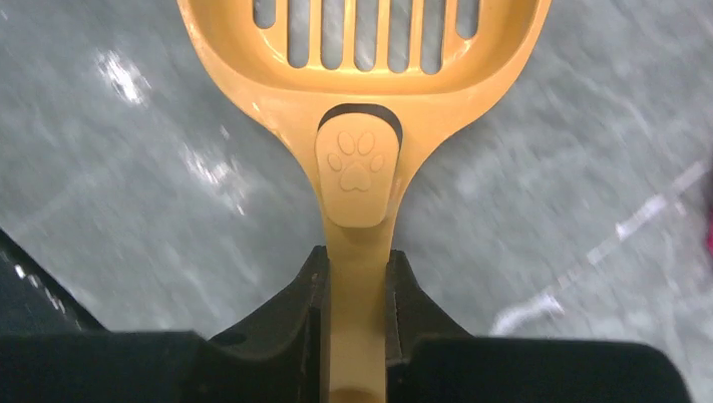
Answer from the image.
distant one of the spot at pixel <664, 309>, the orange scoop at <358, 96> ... the spot at pixel <664, 309>
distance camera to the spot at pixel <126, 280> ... 16.0 cm
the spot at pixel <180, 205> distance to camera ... 15.7 cm
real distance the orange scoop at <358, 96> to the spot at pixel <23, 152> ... 12.0 cm
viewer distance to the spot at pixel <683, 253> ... 16.3 cm
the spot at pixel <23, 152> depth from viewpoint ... 15.3 cm
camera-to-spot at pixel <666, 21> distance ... 15.0 cm
